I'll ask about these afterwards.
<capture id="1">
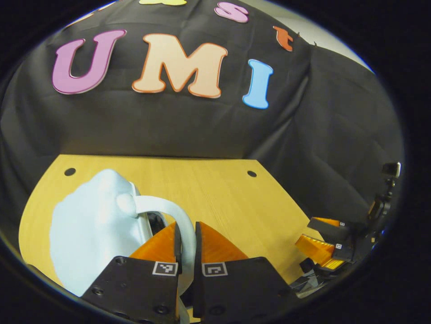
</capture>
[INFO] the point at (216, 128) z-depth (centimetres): 62.6
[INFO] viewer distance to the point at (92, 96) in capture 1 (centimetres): 31.0
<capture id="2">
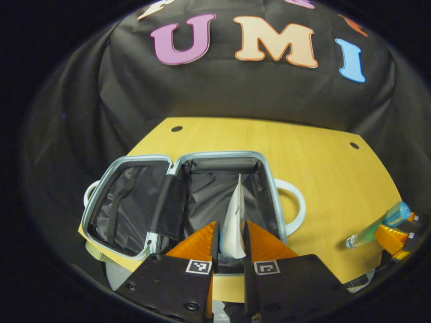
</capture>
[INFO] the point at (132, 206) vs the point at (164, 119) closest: point at (132, 206)
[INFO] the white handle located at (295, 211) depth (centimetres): 28.4
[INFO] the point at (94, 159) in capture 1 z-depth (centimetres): 46.8
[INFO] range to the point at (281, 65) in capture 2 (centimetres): 40.4
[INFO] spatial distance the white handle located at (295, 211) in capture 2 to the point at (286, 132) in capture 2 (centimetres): 40.0
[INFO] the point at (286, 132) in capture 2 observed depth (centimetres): 54.9
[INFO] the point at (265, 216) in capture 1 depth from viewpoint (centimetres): 49.0
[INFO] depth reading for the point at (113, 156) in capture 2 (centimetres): 78.9
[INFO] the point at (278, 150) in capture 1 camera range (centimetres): 85.1
